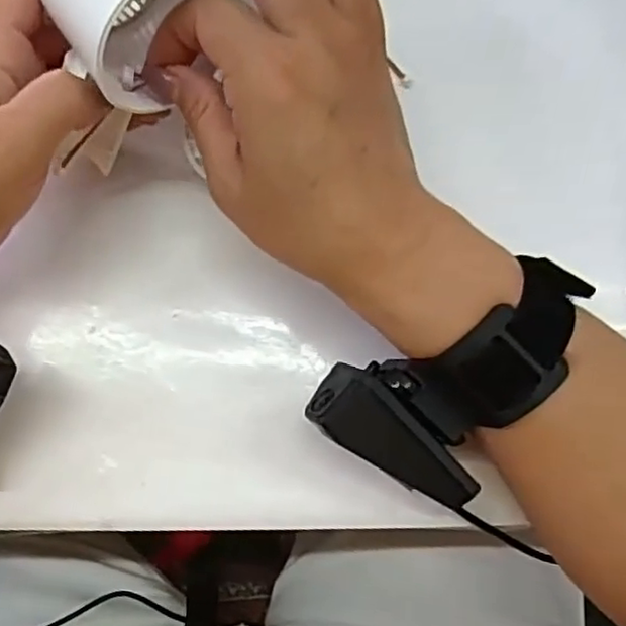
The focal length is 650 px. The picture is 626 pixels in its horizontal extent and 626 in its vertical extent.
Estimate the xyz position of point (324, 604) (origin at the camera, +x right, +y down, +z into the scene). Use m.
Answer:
(0.006, 0.197, 0.435)

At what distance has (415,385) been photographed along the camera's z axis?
25.6 centimetres

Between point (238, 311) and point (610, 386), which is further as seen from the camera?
point (238, 311)

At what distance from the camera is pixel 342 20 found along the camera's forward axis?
0.23 metres

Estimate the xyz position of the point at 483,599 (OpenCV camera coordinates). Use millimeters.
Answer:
(99, 172, 401)

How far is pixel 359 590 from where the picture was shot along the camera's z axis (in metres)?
0.42

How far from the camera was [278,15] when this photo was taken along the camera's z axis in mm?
226

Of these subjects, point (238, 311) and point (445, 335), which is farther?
point (238, 311)

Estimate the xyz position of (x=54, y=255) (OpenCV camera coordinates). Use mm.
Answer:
(-128, -28, 308)

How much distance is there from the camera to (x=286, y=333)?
1.015ft

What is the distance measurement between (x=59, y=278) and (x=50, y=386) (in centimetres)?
5.3

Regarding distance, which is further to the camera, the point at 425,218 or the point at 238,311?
the point at 238,311

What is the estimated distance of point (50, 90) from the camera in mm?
231

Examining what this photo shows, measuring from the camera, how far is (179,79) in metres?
0.25

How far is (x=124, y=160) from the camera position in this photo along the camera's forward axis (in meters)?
0.32

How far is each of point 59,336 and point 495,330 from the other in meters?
0.20

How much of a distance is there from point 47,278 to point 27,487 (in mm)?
101

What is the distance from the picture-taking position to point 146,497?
288mm

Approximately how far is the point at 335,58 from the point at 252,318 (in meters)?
0.13

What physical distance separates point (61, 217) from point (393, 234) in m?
0.17

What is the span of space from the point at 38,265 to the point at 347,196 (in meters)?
0.17
